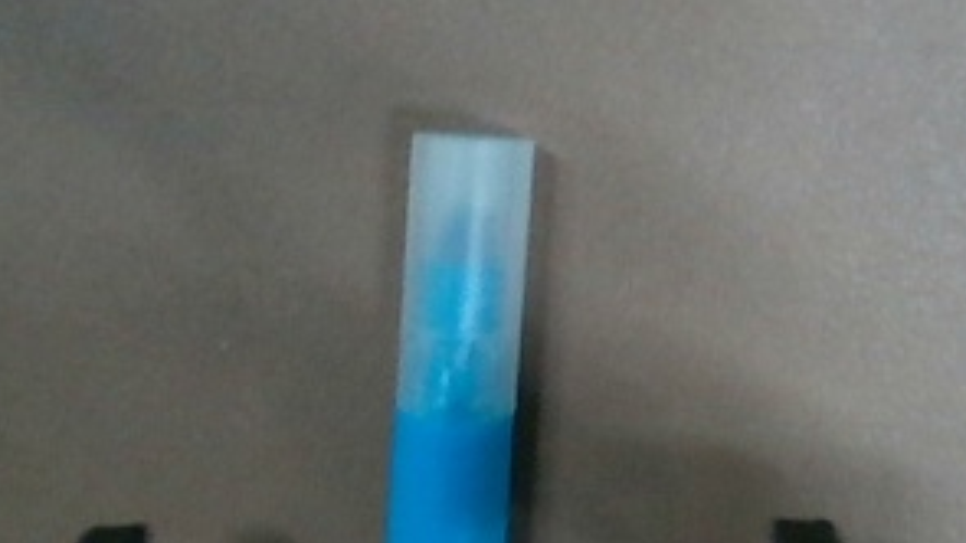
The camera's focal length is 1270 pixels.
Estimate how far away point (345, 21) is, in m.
0.168
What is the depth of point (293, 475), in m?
0.169
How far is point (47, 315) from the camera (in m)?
0.172
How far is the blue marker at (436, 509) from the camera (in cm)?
15.5
